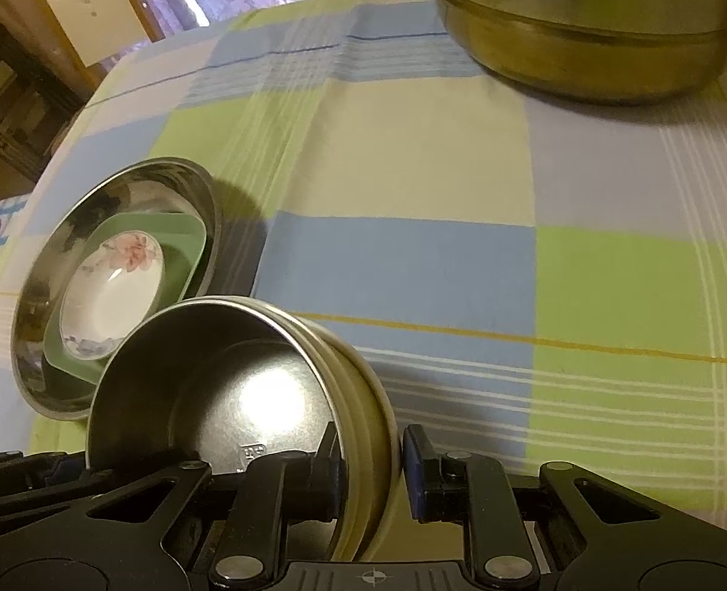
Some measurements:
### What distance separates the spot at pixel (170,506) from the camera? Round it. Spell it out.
seven centimetres

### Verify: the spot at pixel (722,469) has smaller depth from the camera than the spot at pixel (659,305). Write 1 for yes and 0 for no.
1

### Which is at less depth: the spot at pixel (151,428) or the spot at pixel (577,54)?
the spot at pixel (151,428)

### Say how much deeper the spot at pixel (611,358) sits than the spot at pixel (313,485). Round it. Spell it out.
eleven centimetres

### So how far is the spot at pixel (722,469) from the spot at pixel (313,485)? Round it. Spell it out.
twenty centimetres

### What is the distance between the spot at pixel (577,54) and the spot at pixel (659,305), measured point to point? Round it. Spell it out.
sixteen centimetres

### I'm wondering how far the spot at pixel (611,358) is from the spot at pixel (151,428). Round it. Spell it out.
twenty-one centimetres

